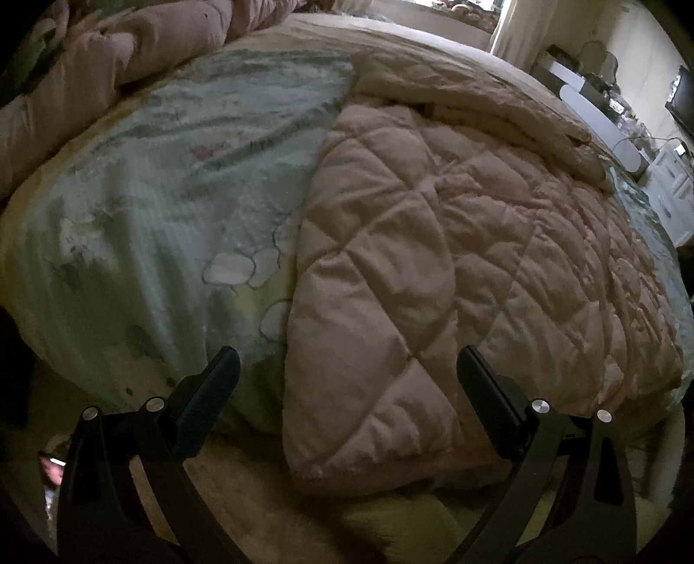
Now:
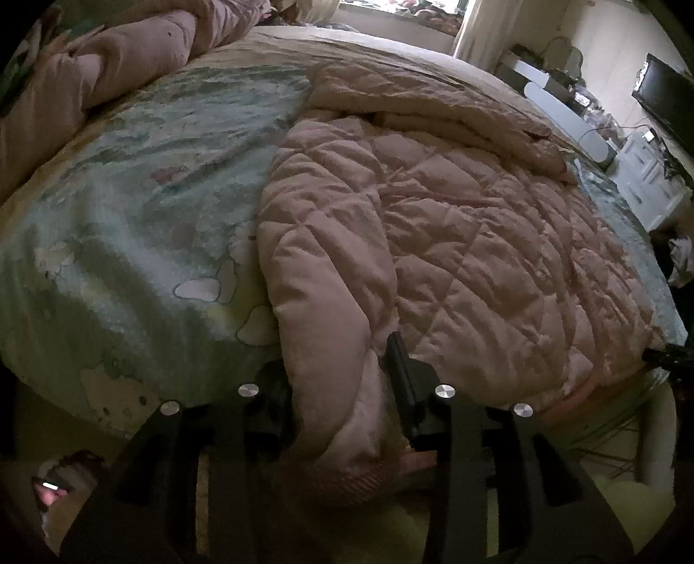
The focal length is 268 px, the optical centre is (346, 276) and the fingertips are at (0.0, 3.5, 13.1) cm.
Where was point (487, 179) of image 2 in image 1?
[534, 180]
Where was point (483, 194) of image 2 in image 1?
[532, 195]
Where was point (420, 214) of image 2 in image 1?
[479, 211]
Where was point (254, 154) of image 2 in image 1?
[302, 135]
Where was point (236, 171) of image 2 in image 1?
[283, 150]
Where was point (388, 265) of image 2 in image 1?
[446, 263]
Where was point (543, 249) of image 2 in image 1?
[587, 256]
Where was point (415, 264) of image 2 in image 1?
[476, 264]
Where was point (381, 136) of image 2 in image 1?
[431, 128]
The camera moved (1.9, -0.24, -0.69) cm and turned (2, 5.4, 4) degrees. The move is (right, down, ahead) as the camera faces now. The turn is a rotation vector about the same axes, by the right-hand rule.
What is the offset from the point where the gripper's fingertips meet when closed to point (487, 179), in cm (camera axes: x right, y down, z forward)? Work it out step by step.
Same point in image 1: (534, 180)
Lens distortion: too large to triangulate
Depth by eye ≈ 24.3 cm
Right of the camera ≈ 15.0 cm
Down from the camera ≈ -10.3 cm
From the fingertips = (right, down, depth) - fingertips = (15.0, -10.3, 24.3) - (0.0, 3.5, 13.1) = (15.0, -13.8, 11.2) cm
Between the fingers? no
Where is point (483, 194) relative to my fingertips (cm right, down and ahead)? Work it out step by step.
Same point in image 1: (532, 195)
Lens distortion: too large to triangulate
Depth by eye ≈ 22.1 cm
Right of the camera ≈ 12.9 cm
Down from the camera ≈ -7.8 cm
From the fingertips = (right, down, depth) - fingertips = (12.9, -7.8, 22.1) - (0.0, 3.5, 13.1) = (12.9, -11.3, 9.0) cm
Between the fingers? no
